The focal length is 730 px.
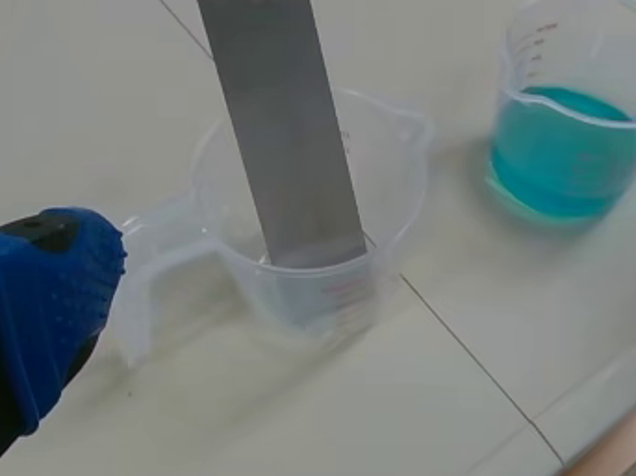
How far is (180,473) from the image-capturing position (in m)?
0.31

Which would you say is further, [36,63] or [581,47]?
[36,63]

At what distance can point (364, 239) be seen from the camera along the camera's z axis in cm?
34.7

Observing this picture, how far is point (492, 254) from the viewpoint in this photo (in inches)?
14.32

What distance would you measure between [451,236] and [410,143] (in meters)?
0.06

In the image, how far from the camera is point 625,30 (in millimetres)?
373

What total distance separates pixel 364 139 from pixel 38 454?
22.4 centimetres

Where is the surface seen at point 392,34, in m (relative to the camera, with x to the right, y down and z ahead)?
(0.046, -0.128, 0.451)

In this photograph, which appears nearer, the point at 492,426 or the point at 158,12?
the point at 492,426

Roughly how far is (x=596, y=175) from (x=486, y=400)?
4.75 inches

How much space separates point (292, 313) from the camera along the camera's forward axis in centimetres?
34.6

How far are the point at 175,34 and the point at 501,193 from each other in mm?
223

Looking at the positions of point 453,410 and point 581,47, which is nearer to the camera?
point 453,410

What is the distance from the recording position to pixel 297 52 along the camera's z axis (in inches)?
11.89

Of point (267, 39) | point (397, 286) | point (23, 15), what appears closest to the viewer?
point (267, 39)

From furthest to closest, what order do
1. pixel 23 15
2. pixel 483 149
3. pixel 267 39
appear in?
pixel 23 15 > pixel 483 149 > pixel 267 39

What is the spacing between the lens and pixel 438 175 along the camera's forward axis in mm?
391

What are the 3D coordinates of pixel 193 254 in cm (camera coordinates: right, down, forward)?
(-6.1, 0.8, 36.5)

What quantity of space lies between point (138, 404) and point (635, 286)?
242 mm

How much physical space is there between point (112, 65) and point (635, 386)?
33.6 centimetres

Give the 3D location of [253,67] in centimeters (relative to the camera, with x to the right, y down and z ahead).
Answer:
(-2.7, -7.1, 30.2)

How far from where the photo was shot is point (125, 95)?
16.73 inches

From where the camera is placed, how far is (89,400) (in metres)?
0.33
